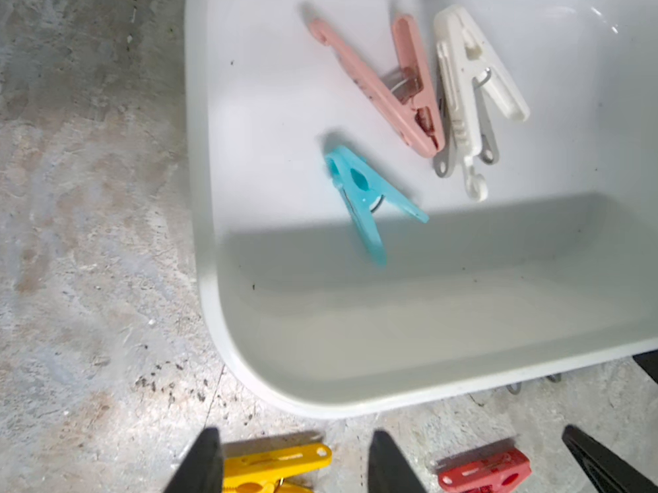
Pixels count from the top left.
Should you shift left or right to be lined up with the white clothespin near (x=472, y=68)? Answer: right
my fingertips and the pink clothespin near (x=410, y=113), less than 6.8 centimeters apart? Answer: no
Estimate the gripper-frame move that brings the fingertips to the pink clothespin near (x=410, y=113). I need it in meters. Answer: right by 0.053 meters, up by 0.028 meters and forward by 0.133 meters
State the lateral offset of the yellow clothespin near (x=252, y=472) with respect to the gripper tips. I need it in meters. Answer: left by 0.019 meters
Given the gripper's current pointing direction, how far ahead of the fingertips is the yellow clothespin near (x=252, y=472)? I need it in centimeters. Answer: around 6.6 centimeters
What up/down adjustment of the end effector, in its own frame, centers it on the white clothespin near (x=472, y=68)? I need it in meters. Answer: up by 0.046 meters
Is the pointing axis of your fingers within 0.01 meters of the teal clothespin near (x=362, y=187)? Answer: no
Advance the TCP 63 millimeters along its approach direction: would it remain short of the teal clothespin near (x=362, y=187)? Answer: yes
